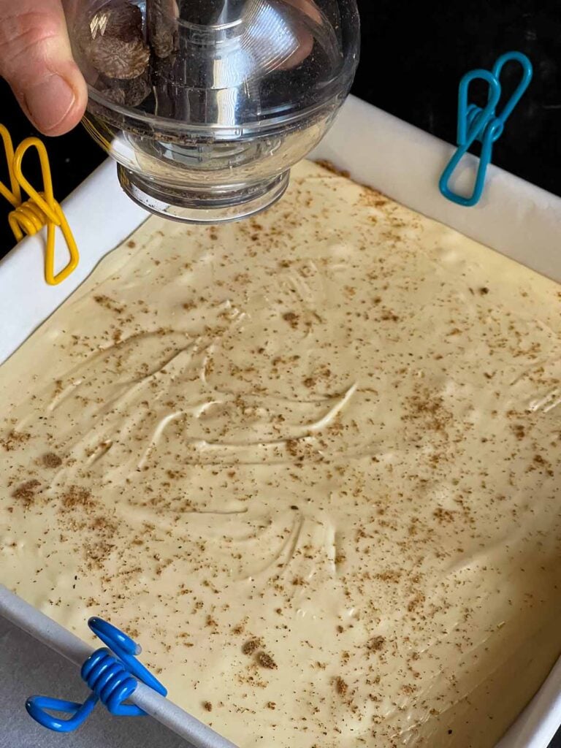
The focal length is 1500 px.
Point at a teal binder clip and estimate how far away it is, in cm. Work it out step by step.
Pixel: (483, 123)
Opposite edges: (452, 201), (510, 52)
Size in the image = sqrt((510 - 452)^2 + (201 - 52)^2) = 160 px
True size ≈ 5.0 cm
Depth = focal length * true size / size in the image = 1500 * 5.0 / 160 = 46.9 cm
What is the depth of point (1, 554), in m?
0.392
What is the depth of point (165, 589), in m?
0.391
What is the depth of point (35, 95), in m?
0.317
